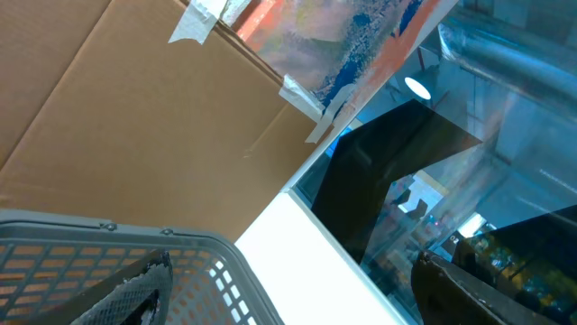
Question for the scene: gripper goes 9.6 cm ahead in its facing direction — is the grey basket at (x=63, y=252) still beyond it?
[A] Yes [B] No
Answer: [A]
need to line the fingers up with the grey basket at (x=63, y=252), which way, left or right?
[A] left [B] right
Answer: [A]
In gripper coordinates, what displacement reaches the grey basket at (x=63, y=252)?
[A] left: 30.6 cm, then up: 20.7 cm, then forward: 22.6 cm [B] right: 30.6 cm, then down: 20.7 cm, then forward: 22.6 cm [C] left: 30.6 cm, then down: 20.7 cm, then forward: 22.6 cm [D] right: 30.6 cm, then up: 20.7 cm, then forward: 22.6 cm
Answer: [C]
